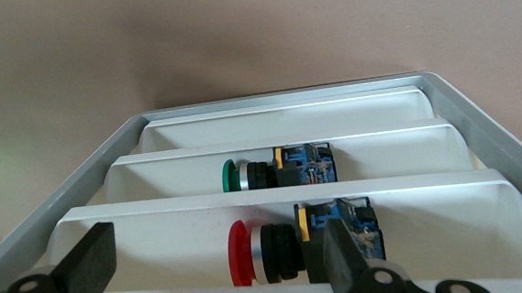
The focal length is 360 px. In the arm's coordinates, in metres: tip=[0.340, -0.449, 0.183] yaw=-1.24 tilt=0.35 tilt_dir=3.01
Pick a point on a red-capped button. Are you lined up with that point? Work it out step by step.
Red-capped button: at (264, 253)
Spot straight below the gripper: (264, 82)
Offset right in the picture ≈ 0.019 m
Offset up in the picture ≈ -0.019 m
Picture right, in the arm's axes = (cos(yaw), sin(yaw)) = (cos(-1.24), sin(-1.24)) = (0.325, -0.946)
Picture up, in the arm's axes = (-sin(yaw), cos(yaw)) = (0.946, 0.325)
Move = offset right * picture right + offset up * picture up = 0.019 * (0.325, -0.946) + (-0.019) * (0.946, 0.325) = (-0.012, -0.024) m
Goal = tip + move = (0.340, -0.449) + (-0.012, -0.024) = (0.328, -0.473) m
Distance to move = sqrt((-0.012)^2 + (-0.024)^2) = 0.027 m
Lined up (within 0.02 m)? 0.027 >= 0.02, so no
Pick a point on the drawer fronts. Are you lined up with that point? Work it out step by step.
Drawer fronts: at (223, 232)
Spot straight below the gripper: (264, 82)
Offset right in the picture ≈ -0.006 m
Offset up in the picture ≈ -0.027 m
Picture right, in the arm's axes = (cos(yaw), sin(yaw)) = (cos(-1.24), sin(-1.24)) = (0.325, -0.946)
Picture up, in the arm's axes = (-sin(yaw), cos(yaw)) = (0.946, 0.325)
Move = offset right * picture right + offset up * picture up = -0.006 * (0.325, -0.946) + (-0.027) * (0.946, 0.325) = (-0.027, -0.003) m
Goal = tip + move = (0.340, -0.449) + (-0.027, -0.003) = (0.313, -0.452) m
Distance to move = sqrt((-0.027)^2 + (-0.003)^2) = 0.027 m
Lined up (within 0.02 m)? 0.027 >= 0.02, so no
